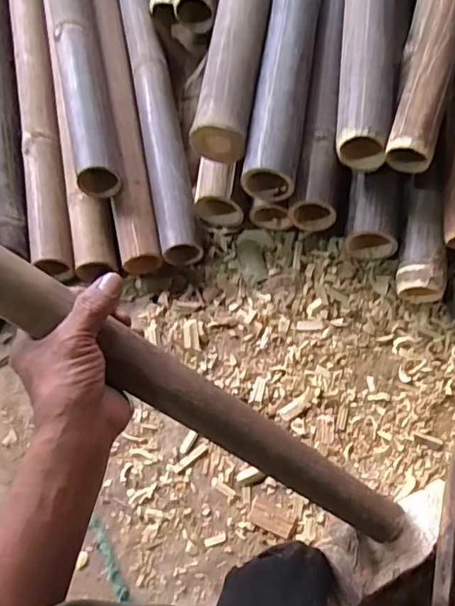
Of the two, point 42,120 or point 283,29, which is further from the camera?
point 42,120

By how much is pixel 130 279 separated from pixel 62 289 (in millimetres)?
293

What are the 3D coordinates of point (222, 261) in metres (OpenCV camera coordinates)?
(-0.004, -0.051, 0.738)

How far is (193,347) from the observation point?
687 mm

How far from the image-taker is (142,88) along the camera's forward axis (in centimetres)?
81.9

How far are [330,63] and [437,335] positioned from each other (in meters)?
0.38

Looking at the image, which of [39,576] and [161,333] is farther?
[161,333]

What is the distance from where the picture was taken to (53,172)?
2.600 feet

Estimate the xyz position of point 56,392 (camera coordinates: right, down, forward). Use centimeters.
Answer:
(-12.2, 6.8, 39.2)

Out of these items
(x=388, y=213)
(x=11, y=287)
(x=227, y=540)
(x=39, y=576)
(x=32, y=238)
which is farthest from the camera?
(x=32, y=238)

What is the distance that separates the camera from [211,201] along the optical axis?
2.290 ft

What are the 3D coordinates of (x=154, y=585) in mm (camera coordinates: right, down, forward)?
(-84, 326, 573)

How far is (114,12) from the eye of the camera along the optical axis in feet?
2.98

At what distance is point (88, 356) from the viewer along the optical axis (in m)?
0.41

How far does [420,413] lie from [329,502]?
190 millimetres

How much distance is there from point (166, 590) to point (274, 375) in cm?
28.4

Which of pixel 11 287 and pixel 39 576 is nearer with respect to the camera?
pixel 39 576

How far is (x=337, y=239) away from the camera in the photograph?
0.70m

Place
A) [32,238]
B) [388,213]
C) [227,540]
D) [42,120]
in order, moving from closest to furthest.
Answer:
[227,540] → [388,213] → [32,238] → [42,120]

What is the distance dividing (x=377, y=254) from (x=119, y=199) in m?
0.35

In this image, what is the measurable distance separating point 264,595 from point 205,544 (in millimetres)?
118

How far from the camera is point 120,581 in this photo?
578 millimetres

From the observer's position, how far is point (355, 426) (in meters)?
0.61
